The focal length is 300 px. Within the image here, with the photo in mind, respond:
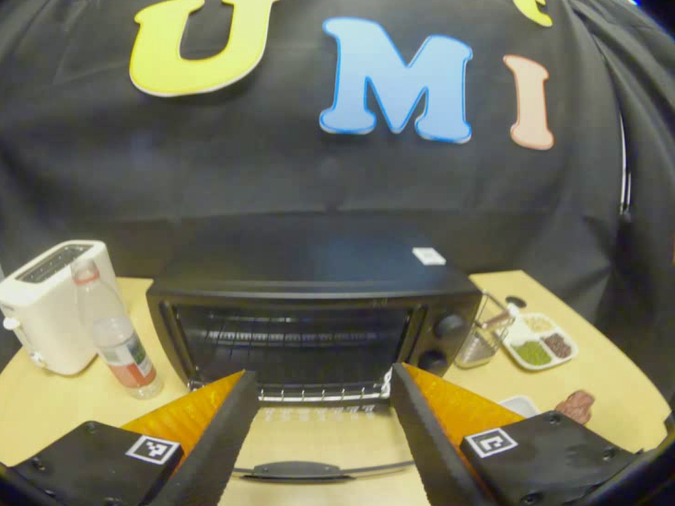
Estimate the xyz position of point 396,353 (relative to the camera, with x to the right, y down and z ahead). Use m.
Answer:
(0.073, 0.139, 0.334)

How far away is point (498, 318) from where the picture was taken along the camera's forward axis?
0.364 meters

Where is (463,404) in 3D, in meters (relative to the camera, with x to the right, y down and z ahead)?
(0.055, 0.073, 0.101)

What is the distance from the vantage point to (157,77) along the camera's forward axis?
412mm

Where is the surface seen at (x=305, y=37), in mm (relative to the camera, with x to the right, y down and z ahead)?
(-55, -504, 449)

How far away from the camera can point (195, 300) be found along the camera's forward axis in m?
0.254

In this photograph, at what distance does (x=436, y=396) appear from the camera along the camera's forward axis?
0.112 metres

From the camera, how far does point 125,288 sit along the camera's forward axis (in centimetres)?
56.2

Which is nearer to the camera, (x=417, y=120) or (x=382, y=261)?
(x=382, y=261)

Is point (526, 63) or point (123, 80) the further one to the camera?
point (526, 63)

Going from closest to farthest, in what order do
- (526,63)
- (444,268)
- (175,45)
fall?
(444,268) → (175,45) → (526,63)

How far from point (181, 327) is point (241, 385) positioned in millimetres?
198

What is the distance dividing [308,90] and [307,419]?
2.073 feet

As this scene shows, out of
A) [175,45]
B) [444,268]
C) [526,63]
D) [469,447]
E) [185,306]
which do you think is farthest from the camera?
[526,63]

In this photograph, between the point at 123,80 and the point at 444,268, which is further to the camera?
the point at 123,80

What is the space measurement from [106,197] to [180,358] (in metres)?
0.492

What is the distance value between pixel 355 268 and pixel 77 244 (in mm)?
507

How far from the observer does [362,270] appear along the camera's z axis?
318mm

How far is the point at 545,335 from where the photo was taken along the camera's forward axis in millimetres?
439

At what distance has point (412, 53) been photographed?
499 mm

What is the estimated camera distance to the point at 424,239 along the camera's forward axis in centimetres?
42.8

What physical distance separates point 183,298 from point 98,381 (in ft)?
0.923

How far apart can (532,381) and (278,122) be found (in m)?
0.698
